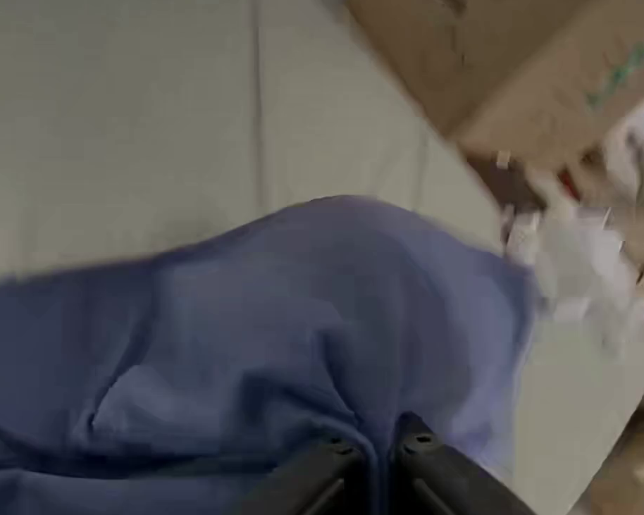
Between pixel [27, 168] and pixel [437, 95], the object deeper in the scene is pixel [437, 95].
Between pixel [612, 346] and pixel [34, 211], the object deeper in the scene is pixel [612, 346].
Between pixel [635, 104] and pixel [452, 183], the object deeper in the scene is pixel [635, 104].
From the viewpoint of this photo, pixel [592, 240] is 26.4 inches away.
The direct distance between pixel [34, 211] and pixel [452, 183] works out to 23.3 inches.
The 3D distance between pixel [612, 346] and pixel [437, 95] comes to 22.7 inches.
